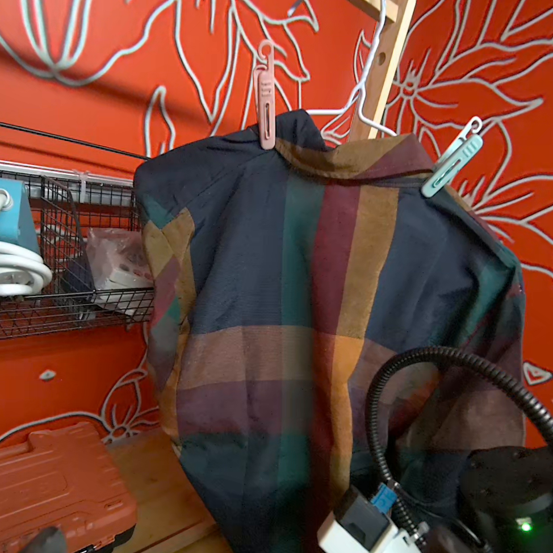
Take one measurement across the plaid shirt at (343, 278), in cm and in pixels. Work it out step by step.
Real span ≈ 34.6 cm
Edges: (165, 429), (447, 192)
Apparent span = √((447 - 165)² + (429 - 192)²) = 368 px
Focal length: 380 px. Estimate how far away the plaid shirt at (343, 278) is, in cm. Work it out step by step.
Distance = focal length × real span / apparent span = 380 × 34.6 / 368 = 35.7 cm
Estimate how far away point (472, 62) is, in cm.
65.6
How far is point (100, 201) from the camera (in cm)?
47.0
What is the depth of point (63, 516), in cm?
44.4
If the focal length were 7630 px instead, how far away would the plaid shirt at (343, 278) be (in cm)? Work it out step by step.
Distance = focal length × real span / apparent span = 7630 × 34.6 / 368 = 717.4 cm
